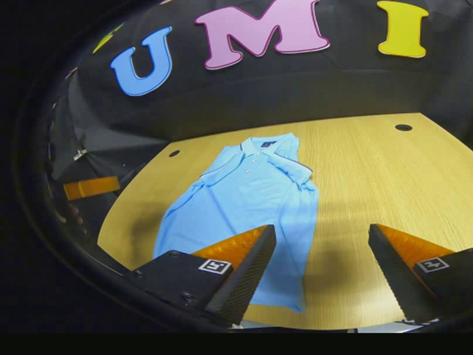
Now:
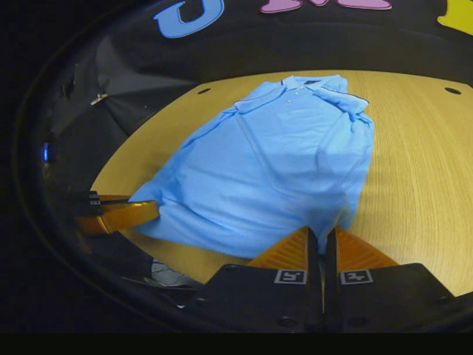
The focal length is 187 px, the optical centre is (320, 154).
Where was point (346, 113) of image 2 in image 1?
[294, 183]
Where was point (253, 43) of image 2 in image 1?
[210, 105]
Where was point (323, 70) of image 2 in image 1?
[279, 126]
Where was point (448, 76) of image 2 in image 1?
[399, 108]
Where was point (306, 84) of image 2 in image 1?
[262, 147]
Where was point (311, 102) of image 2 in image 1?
[266, 171]
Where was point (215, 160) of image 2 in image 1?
[194, 235]
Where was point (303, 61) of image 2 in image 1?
[258, 119]
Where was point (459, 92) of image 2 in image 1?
[409, 127]
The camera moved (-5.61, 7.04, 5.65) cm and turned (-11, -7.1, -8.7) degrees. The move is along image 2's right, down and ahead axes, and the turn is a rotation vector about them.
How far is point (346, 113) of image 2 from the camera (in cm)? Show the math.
Match in image 1: (294, 183)
Lens distortion: too large to triangulate
Depth by eye ~ 34.2 cm
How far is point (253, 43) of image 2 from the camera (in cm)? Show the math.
Match in image 1: (210, 105)
Lens distortion: too large to triangulate
Depth by eye ~ 52.4 cm
